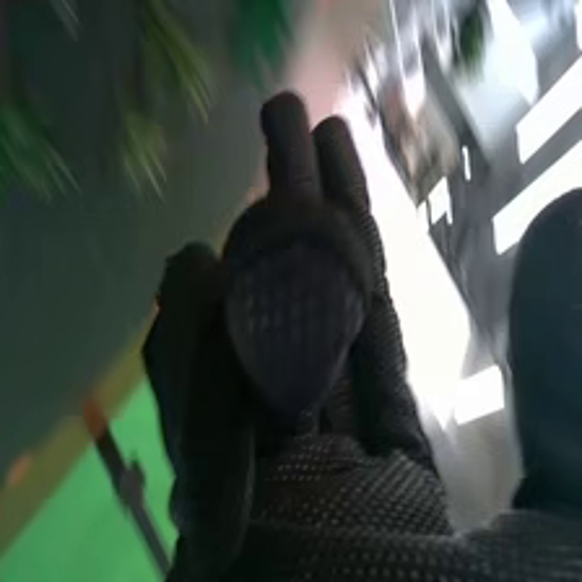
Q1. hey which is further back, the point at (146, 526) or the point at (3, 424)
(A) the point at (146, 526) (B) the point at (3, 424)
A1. A

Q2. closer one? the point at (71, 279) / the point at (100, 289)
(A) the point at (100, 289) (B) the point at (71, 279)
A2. B

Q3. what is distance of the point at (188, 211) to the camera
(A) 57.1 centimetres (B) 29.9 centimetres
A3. B

